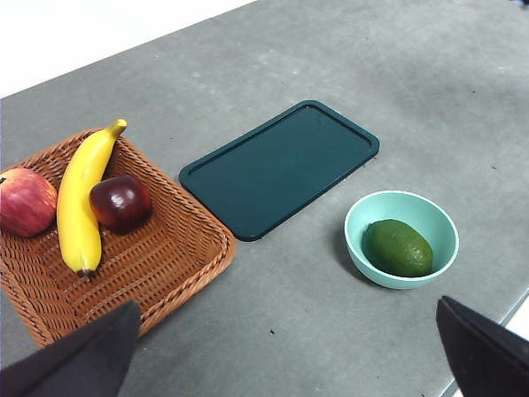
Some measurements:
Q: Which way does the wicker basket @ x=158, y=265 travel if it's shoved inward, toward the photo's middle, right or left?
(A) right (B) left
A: A
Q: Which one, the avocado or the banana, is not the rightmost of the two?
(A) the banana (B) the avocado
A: A
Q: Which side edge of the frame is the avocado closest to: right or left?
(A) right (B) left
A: A
